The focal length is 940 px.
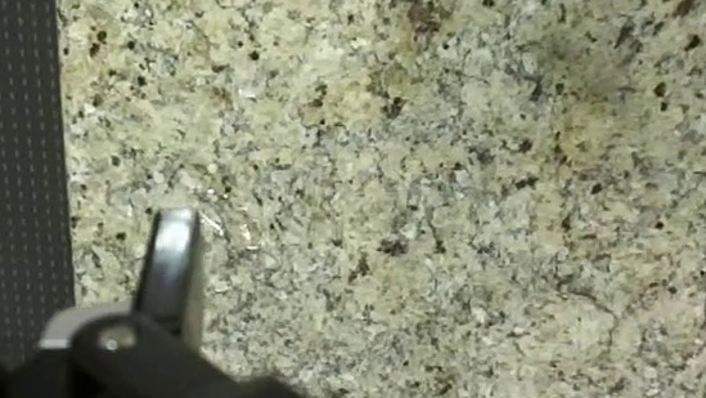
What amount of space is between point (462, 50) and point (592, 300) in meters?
0.205

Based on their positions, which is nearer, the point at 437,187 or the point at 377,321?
the point at 437,187

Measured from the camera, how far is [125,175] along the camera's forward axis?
65.0 cm

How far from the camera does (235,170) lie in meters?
0.645

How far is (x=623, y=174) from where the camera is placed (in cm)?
64.0

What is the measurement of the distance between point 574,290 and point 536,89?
15.1cm

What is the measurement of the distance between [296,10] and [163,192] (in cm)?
16.1

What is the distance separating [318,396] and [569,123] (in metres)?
0.276

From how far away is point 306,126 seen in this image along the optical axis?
631mm

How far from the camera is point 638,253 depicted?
0.663 metres

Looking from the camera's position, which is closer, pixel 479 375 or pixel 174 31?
pixel 174 31

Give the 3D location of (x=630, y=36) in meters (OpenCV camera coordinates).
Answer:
(0.173, -0.102, 0.602)

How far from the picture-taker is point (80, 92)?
2.055 feet

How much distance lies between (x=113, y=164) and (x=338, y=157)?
0.515 ft

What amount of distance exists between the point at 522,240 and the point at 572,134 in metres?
0.082

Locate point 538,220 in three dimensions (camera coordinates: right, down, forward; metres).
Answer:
(0.125, 0.014, 0.654)

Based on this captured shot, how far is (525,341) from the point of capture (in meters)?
0.694

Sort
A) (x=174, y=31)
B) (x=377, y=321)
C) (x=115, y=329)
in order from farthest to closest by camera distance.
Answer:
(x=377, y=321) > (x=174, y=31) > (x=115, y=329)

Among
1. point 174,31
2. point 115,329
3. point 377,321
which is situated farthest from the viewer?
point 377,321

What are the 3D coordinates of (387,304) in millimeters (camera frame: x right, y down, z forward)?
(24, 75, 685)

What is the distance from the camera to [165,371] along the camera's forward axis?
10.9cm

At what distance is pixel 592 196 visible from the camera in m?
0.646

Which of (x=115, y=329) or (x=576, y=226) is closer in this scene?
(x=115, y=329)
